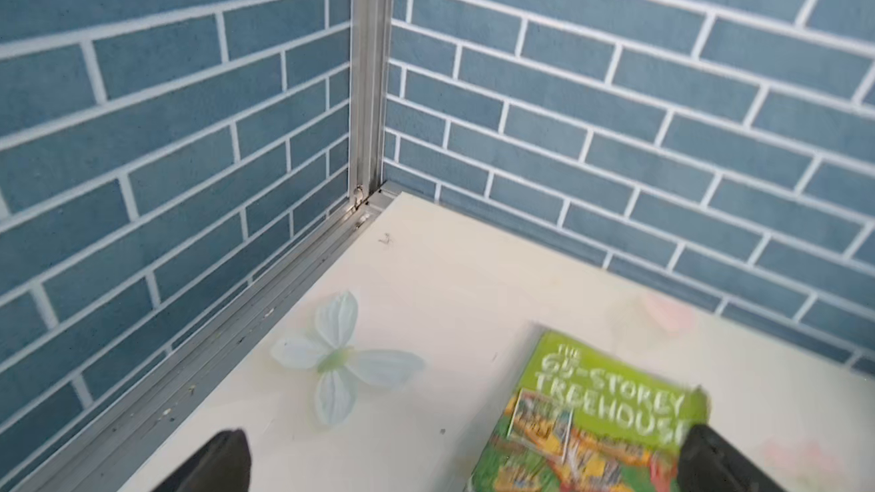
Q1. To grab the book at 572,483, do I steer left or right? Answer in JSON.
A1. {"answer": "right"}

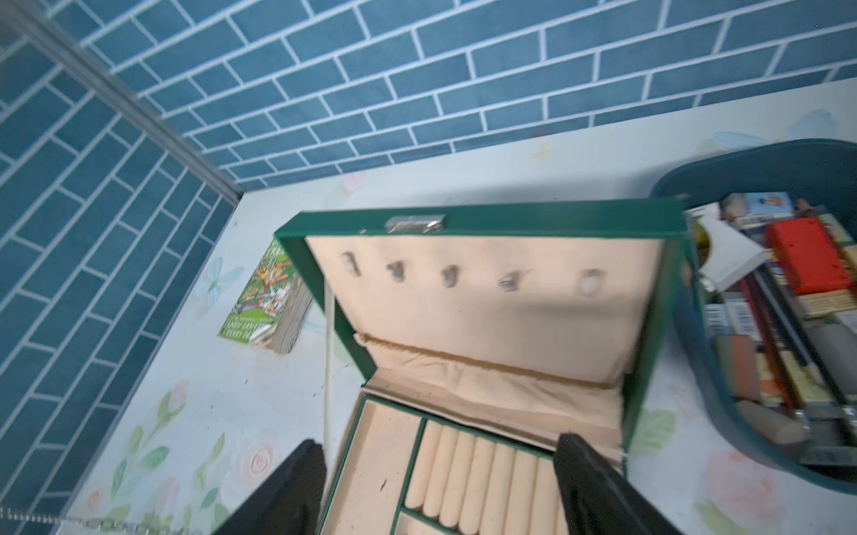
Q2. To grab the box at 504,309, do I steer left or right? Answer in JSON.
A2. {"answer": "right"}

